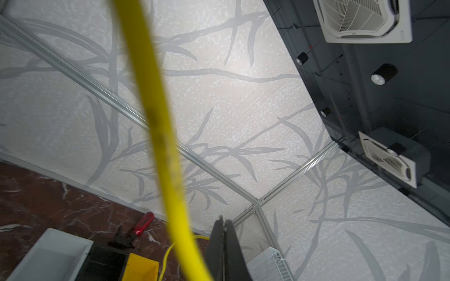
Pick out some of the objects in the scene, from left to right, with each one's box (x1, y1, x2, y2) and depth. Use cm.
white plastic bin: [7, 228, 93, 281]; 47.0 cm
black plastic bin: [75, 244, 128, 281]; 53.7 cm
red handled tool: [108, 212, 155, 249]; 60.2 cm
yellow plastic bin: [121, 253, 159, 281]; 58.7 cm
white ceiling air conditioner: [247, 247, 293, 281]; 78.7 cm
white ceiling air conditioner: [313, 0, 412, 44]; 174.1 cm
black ceiling spotlight: [371, 63, 398, 85]; 170.2 cm

